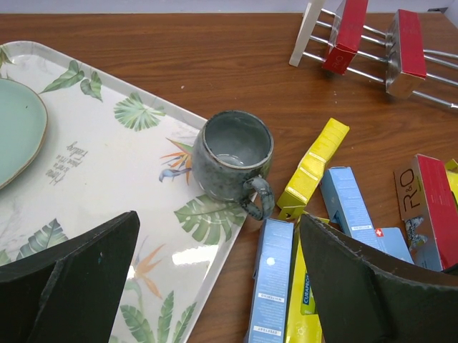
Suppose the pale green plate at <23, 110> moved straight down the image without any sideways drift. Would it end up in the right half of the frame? No
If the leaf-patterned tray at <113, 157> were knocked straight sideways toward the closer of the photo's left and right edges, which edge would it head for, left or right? Left
